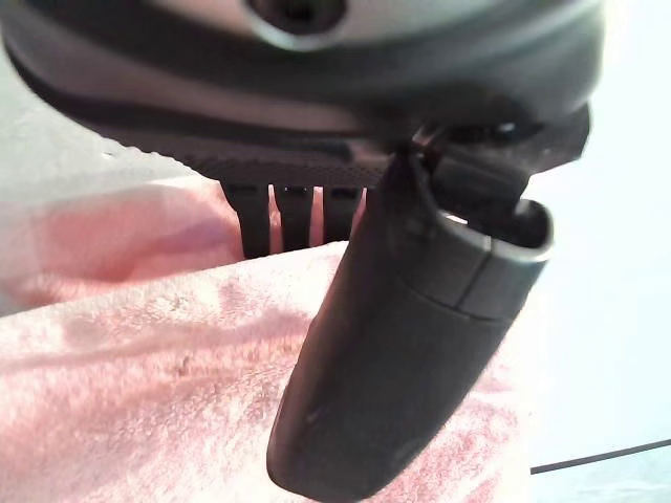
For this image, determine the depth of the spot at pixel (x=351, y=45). 4.6 centimetres.
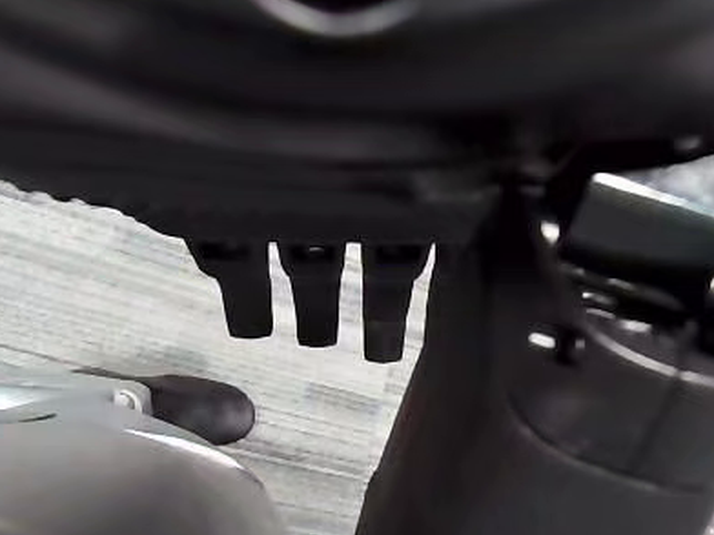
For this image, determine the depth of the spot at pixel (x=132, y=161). 6.3 centimetres.
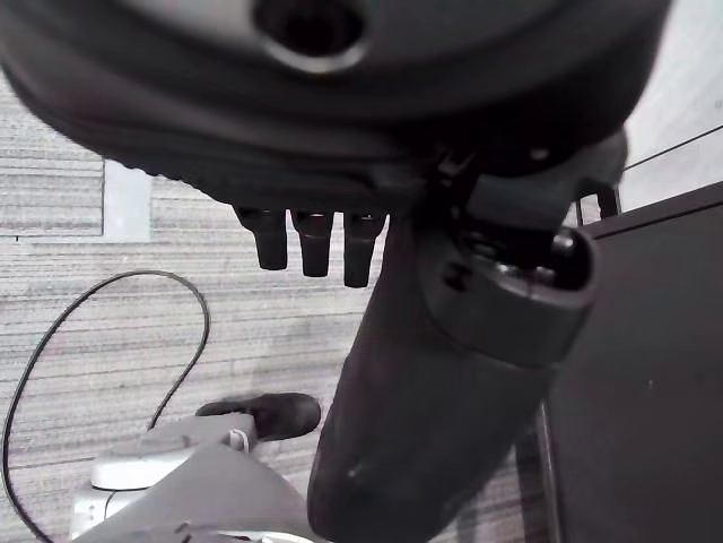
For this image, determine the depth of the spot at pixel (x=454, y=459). 8.6 centimetres.
